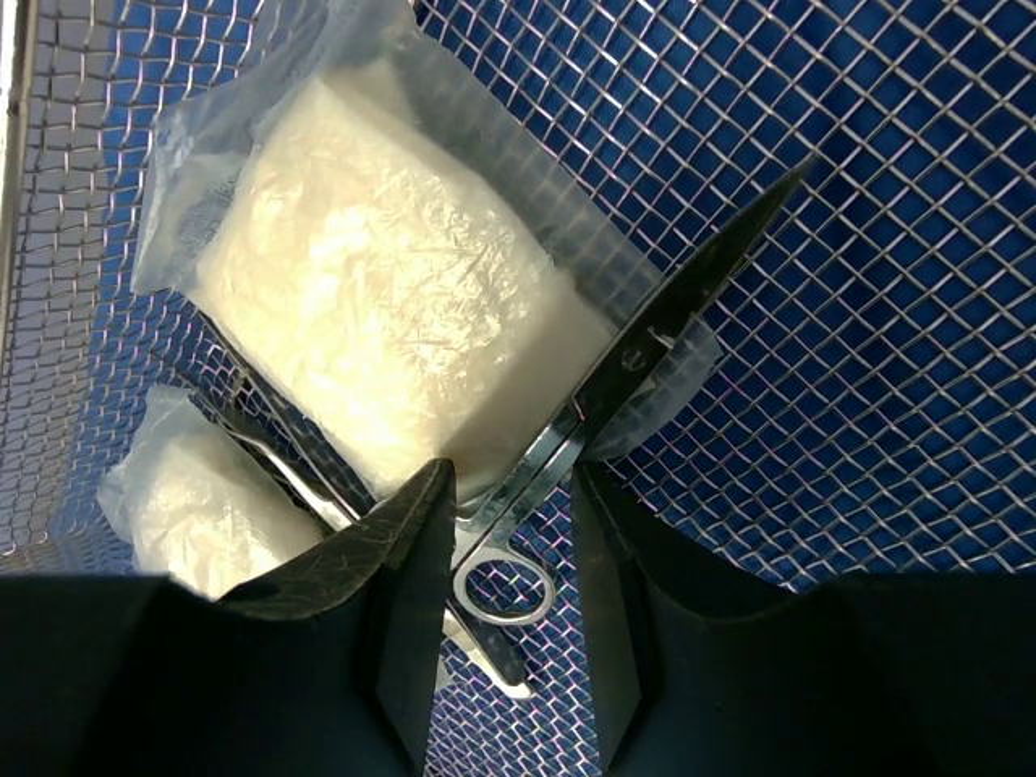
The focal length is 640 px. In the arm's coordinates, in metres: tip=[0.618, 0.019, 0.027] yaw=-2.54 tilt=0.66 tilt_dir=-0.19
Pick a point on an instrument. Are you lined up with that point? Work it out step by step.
Instrument: at (685, 295)
Going straight down, the gripper lands at: (502, 466)
Gap right in the image ~ 0.037 m
Gap up in the image ~ 0.045 m
Image right, in the arm's axes = (cos(yaw), sin(yaw)) = (cos(-2.54), sin(-2.54)) = (-0.824, -0.566)
Image up, in the arm's axes = (-sin(yaw), cos(yaw)) = (0.566, -0.824)
Move = gap right * image right + gap up * image up = 0.037 * (-0.824, -0.566) + 0.045 * (0.566, -0.824) = (-0.005, -0.058) m
Target = tip + move = (0.618, 0.019) + (-0.005, -0.058) = (0.613, -0.039) m
Length of the move = sqrt((-0.005)**2 + (-0.058)**2) = 0.058 m
Lined up (within 0.02 m)? 0.058 >= 0.02, so no
